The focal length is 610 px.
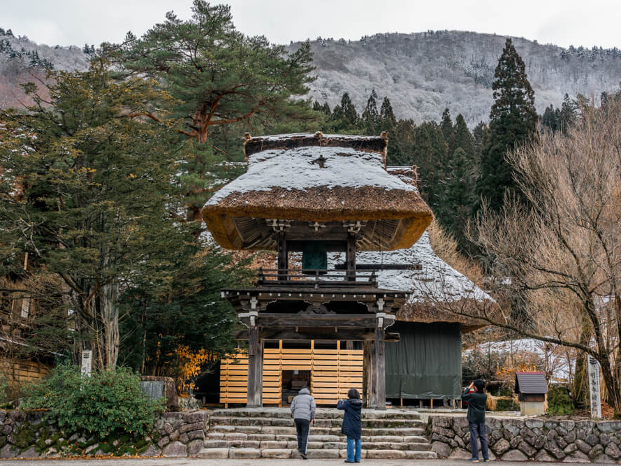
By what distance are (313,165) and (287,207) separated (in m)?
2.06

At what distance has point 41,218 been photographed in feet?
41.4

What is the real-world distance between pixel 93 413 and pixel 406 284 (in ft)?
38.7

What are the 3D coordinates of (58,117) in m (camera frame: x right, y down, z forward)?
(-5.58, -2.57, 13.64)

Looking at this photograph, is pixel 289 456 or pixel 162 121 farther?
pixel 162 121

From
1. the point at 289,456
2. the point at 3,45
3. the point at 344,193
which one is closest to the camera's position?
the point at 289,456

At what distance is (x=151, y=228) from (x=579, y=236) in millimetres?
10442

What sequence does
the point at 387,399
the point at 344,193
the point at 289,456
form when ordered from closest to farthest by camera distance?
the point at 289,456, the point at 344,193, the point at 387,399

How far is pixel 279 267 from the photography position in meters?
14.1

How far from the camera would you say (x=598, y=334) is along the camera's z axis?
38.3 feet

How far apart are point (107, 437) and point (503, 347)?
1912 cm

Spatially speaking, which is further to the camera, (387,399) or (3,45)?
(3,45)

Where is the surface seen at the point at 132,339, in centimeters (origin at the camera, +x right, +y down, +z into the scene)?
(-449, 267, 1551)

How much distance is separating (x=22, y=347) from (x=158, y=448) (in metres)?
5.65

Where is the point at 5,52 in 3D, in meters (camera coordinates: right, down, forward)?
(-37.20, -22.06, 75.22)

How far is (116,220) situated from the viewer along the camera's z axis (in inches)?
519

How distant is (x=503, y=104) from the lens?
34.4m

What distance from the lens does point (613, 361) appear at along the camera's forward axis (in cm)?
1414

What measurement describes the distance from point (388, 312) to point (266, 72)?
12.7 meters

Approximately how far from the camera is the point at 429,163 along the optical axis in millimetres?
41290

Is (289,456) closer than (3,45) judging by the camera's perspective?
Yes

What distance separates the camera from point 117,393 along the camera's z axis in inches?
432

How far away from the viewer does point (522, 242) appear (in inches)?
694
